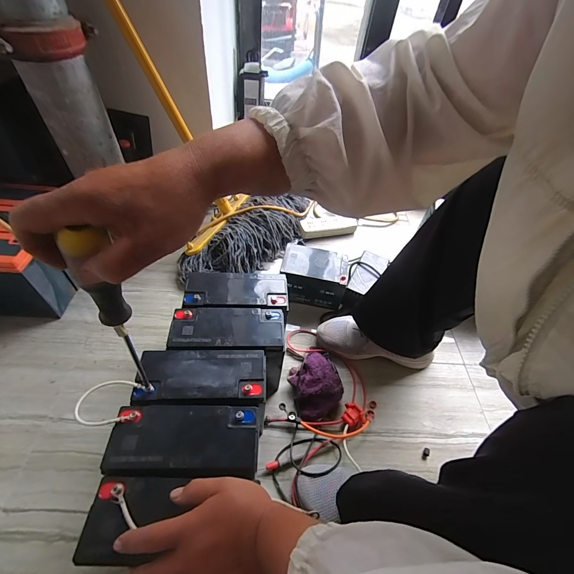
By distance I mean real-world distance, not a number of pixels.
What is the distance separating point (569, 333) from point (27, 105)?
93.4 centimetres

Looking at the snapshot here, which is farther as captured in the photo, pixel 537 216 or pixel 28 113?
pixel 28 113

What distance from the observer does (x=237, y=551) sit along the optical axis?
0.905ft

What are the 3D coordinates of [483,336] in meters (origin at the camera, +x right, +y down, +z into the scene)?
(0.200, 0.050, 0.306)

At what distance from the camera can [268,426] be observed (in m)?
0.543

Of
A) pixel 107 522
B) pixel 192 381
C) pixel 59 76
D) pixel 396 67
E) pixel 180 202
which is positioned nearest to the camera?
pixel 180 202

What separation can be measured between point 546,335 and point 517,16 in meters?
0.203

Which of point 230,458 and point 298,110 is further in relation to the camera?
point 230,458

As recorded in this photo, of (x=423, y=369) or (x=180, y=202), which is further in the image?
(x=423, y=369)

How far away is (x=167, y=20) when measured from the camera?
933 millimetres

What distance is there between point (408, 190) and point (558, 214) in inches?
4.52

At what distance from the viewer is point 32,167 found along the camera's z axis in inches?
27.93

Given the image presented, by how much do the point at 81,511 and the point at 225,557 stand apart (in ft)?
1.035

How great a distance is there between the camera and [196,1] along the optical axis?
3.010ft

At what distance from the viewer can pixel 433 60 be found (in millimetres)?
232

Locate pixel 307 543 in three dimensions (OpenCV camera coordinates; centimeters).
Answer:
(1.6, 19.9, 23.5)

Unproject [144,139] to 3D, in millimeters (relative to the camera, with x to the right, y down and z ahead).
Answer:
(-379, -394, 805)

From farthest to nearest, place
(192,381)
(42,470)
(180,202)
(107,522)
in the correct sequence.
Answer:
(42,470) > (192,381) > (107,522) > (180,202)

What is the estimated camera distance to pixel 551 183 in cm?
19.5

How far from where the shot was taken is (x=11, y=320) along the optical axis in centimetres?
63.8

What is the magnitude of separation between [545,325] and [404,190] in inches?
6.25

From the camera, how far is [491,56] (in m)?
0.205

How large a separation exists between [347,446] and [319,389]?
4.12 inches
